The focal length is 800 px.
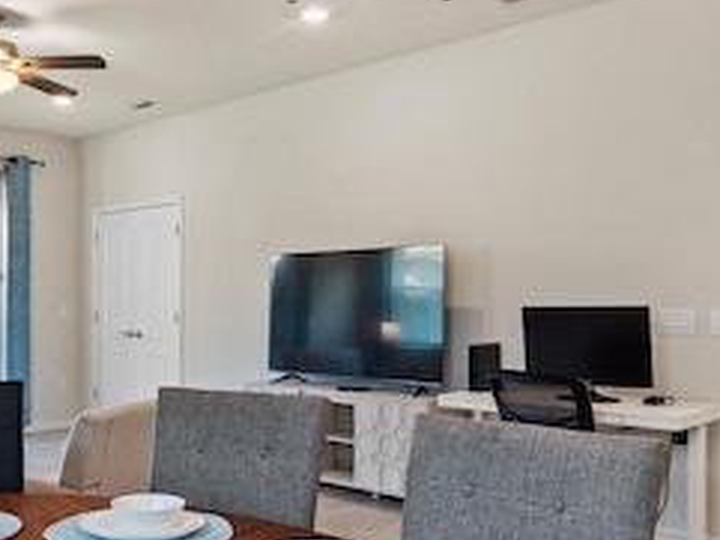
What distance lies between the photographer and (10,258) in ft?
22.1

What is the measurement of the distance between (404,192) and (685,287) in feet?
5.80

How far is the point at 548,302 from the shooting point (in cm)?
455

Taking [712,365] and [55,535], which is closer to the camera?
[55,535]

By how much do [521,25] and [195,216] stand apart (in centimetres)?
295

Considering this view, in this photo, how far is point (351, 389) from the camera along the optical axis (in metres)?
5.16

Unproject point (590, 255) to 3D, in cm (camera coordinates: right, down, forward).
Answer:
(116, -7, 441)

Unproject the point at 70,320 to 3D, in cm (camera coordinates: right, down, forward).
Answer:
(-276, 49, 725)

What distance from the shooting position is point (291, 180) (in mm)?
5781

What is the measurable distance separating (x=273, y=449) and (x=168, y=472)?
337mm

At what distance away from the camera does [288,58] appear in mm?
5176

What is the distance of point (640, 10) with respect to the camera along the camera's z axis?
4.29 m

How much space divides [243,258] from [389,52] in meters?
1.90

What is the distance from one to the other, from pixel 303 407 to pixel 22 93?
4.77 meters

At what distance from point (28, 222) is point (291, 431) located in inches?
225

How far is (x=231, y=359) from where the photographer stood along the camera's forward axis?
20.2 feet

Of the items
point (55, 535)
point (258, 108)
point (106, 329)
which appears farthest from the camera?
point (106, 329)

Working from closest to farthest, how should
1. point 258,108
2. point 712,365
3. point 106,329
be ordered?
point 712,365
point 258,108
point 106,329

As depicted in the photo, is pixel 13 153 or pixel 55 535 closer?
pixel 55 535

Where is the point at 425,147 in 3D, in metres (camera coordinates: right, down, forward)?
(0.36, -0.75, 5.09)

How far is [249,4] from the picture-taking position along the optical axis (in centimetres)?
419

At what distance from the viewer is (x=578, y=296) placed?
4.44m

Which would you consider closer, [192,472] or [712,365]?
[192,472]
